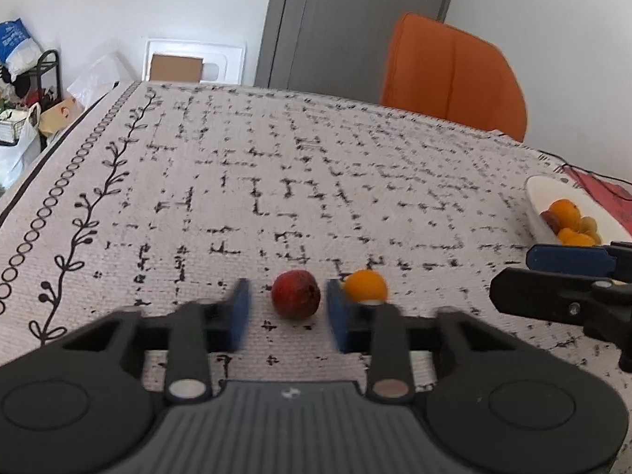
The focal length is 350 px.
[request] If you stood beside the camera facing the same way as the lens, which side is the rack at (48, 63) on, right or left?
[reply] Left
[request] If the rack at (48, 63) were knocked straight sideways toward the farther of the photo's left and right edges, which edge would it head for, right or left?
[reply] Right
